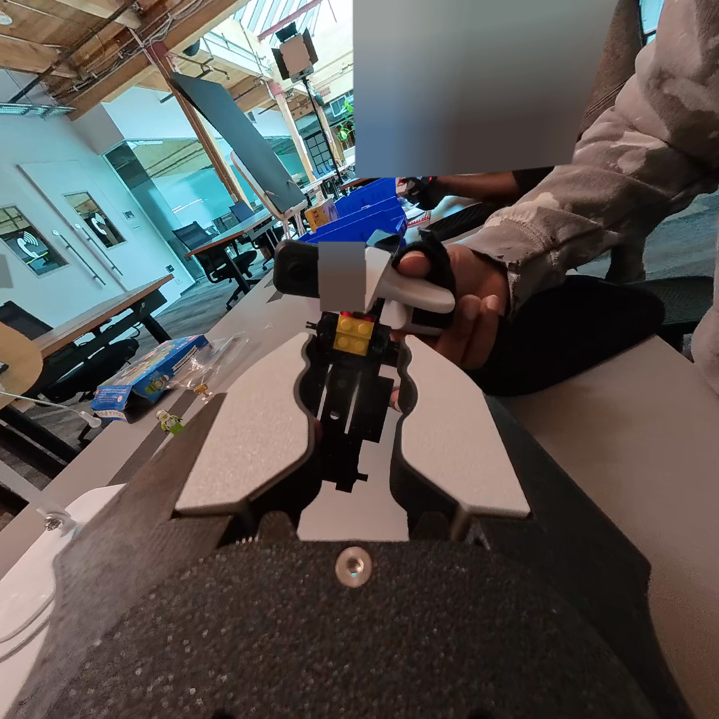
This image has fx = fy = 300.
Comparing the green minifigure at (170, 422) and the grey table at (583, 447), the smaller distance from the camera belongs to the grey table.
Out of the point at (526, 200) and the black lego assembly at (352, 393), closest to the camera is the black lego assembly at (352, 393).
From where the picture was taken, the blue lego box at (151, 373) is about 20.7 inches away.
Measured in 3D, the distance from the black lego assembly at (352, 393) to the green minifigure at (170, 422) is 14.3 inches.
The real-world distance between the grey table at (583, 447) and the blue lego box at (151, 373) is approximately 23.9 inches.
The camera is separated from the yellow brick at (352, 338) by 5.3 inches.
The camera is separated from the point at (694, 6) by 7.5 inches.
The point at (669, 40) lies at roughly 8.3 inches from the camera.
